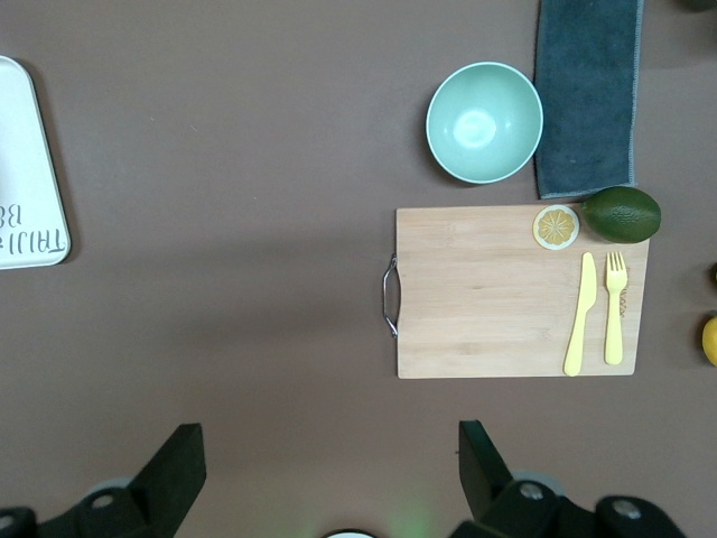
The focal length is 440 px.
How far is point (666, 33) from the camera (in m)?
0.514
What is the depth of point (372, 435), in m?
0.635
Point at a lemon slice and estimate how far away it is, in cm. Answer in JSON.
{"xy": [556, 224], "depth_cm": 55.4}
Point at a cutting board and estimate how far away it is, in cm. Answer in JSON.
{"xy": [489, 299], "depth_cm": 58.1}
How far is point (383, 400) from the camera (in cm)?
62.3
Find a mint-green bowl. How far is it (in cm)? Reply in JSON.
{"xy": [484, 122], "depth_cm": 53.4}
